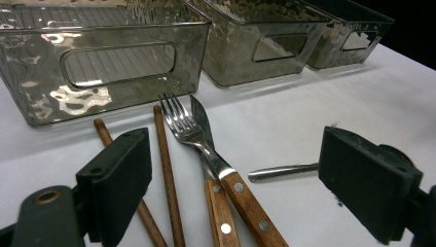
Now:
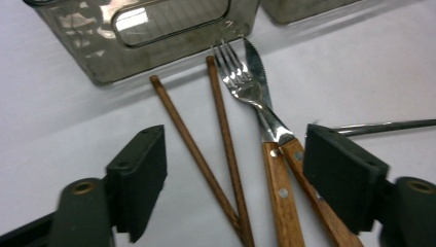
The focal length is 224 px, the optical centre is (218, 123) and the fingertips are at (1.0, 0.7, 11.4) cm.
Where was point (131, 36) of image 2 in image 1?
[78, 77]
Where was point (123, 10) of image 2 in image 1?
[74, 52]
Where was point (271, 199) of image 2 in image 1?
[214, 235]
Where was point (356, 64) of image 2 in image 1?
[287, 118]
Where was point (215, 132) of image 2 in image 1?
[156, 172]
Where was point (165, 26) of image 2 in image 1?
[112, 72]
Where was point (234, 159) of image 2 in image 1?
[175, 198]
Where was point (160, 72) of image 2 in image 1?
[107, 118]
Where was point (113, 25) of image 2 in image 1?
[61, 63]
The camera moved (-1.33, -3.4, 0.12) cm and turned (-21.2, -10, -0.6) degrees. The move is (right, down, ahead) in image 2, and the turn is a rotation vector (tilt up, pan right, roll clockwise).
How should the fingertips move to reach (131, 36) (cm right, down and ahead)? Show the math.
Match in image 1: (78, 77)
Lens distortion: small
Corrected for the turn = (78, 77) rotated by (21.2, 10, 0.6) degrees = (112, -13)
Parallax in y = -13 - 36 = -49 px
Pixels from centre = -13 - 123 = -136 px
Depth = (focal length * move down - pixels from centre * move ahead) / parallax = (224 * (-3.4) - (-136) * 0.12) / (-49) = (-761.6 - (-16.32)) / (-49) = -745.28 / (-49) = 15.2 cm
Right of the camera = (x - centre x) * depth / focal length = (131 - 218) * 15.2 / 224 = -5.9 cm
Down from the camera = (y - centre y) * depth / focal length = (36 - 123) * 15.2 / 224 = -5.9 cm
From the fingertips = (right, down, depth) - fingertips = (-5.9, -5.9, 15.2) - (1.0, 0.7, 11.4) = (-6.9, -6.6, 3.8) cm
If I closed now, would that point be between the fingertips? no
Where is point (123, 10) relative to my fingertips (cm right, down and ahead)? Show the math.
Match in image 1: (74, 52)
Lens distortion: small
Corrected for the turn = (74, 52) rotated by (21.2, 10, 0.6) degrees = (103, -45)
Parallax in y = -45 - 10 = -55 px
Pixels from centre = -45 - 123 = -168 px
Depth = (focal length * move down - pixels from centre * move ahead) / parallax = (224 * (-3.4) - (-168) * 0.12) / (-55) = (-761.6 - (-20.16)) / (-55) = -741.44 / (-55) = 13.5 cm
Right of the camera = (x - centre x) * depth / focal length = (123 - 218) * 13.5 / 224 = -5.7 cm
Down from the camera = (y - centre y) * depth / focal length = (10 - 123) * 13.5 / 224 = -6.8 cm
From the fingertips = (right, down, depth) - fingertips = (-5.7, -6.8, 13.5) - (1.0, 0.7, 11.4) = (-6.7, -7.5, 2.1) cm
If I closed now, would that point be between the fingertips? no
